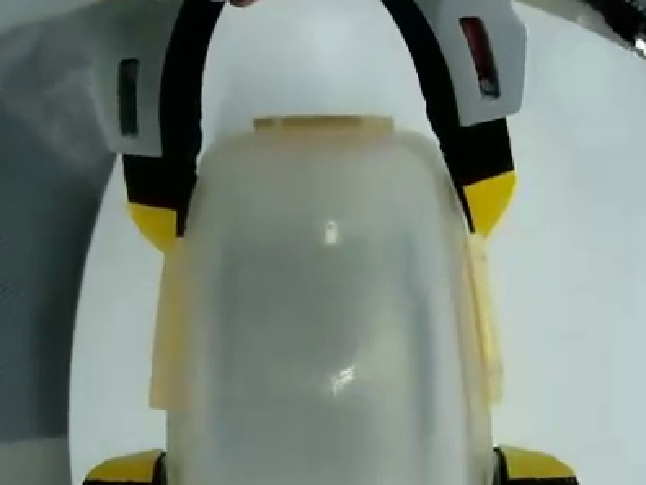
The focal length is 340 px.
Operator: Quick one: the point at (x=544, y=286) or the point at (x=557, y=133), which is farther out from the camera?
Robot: the point at (x=557, y=133)
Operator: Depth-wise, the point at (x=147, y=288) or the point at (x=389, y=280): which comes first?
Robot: the point at (x=389, y=280)
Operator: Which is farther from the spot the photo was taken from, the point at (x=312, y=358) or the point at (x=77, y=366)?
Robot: the point at (x=77, y=366)
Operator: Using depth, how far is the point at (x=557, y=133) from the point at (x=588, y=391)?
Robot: 0.229 metres
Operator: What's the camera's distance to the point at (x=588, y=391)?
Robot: 0.159 metres
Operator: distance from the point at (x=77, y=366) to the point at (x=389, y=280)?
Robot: 0.199 metres
